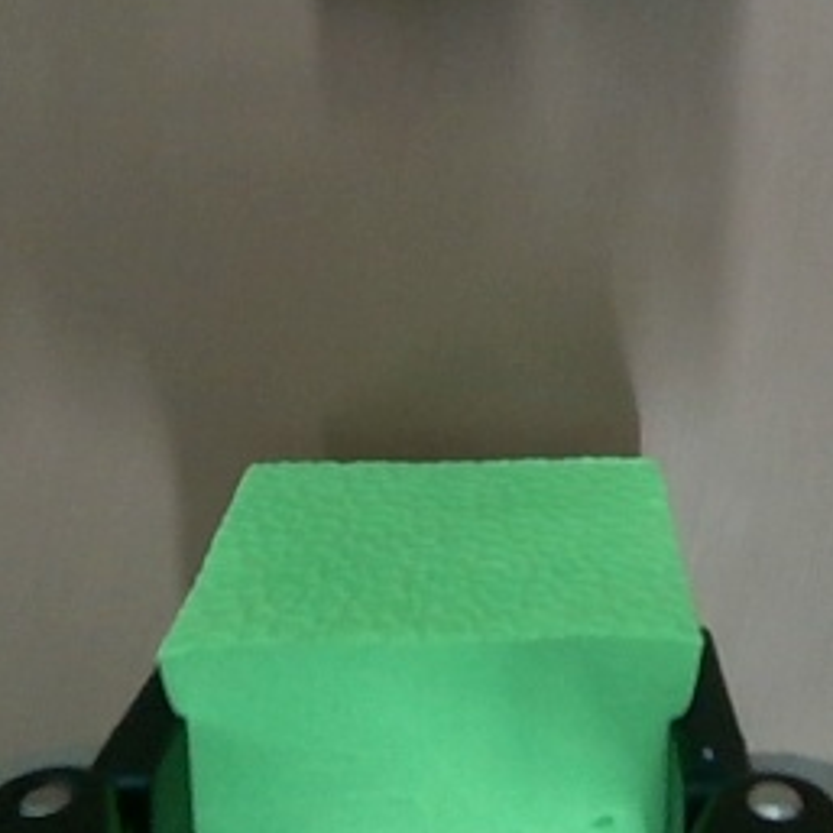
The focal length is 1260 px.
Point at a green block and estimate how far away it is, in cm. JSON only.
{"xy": [429, 666], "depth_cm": 12.4}
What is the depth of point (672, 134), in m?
0.19
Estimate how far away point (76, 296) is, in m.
0.19
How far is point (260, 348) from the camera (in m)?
0.19
